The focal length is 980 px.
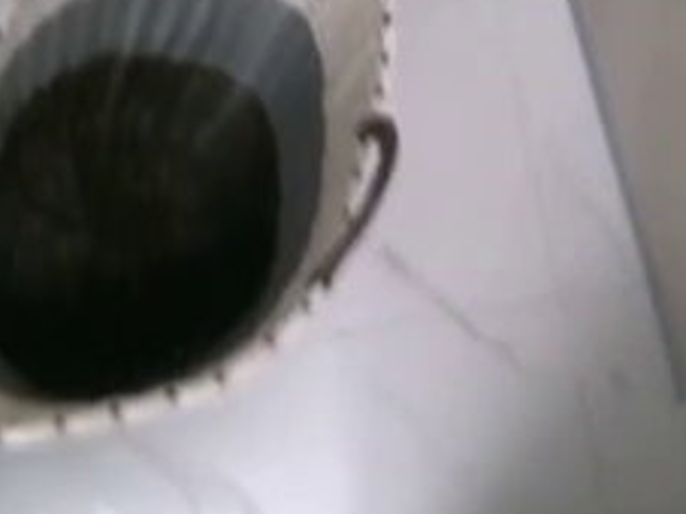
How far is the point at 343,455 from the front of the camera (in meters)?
1.21

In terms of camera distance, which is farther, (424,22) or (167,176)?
(424,22)

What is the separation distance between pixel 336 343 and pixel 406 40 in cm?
42.2

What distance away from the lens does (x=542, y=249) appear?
1.34 metres

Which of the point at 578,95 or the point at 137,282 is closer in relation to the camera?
the point at 137,282

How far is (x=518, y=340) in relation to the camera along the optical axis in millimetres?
1311

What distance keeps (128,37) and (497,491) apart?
0.72 metres

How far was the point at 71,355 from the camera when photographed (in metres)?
1.08

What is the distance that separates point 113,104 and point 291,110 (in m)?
0.22

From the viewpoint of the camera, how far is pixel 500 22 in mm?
1382

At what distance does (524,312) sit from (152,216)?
51.2 cm

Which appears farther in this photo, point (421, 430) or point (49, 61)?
point (421, 430)

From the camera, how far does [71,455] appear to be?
1.09 metres

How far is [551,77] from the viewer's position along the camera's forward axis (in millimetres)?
1394

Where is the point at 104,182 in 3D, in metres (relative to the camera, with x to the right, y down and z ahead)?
(-0.281, -0.087, 1.133)

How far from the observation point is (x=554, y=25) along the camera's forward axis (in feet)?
4.64

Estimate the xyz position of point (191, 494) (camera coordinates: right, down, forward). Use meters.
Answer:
(-0.177, 0.277, 1.135)

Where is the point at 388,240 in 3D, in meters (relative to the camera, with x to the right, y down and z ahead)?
(0.057, -0.021, 1.269)

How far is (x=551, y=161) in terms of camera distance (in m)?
1.37

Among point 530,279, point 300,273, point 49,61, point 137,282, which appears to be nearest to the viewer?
point 300,273

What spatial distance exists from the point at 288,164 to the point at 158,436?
35.7cm

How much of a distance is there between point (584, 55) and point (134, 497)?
34.13 inches

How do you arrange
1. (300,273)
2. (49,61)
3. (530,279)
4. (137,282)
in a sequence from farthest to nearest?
(530,279), (137,282), (49,61), (300,273)
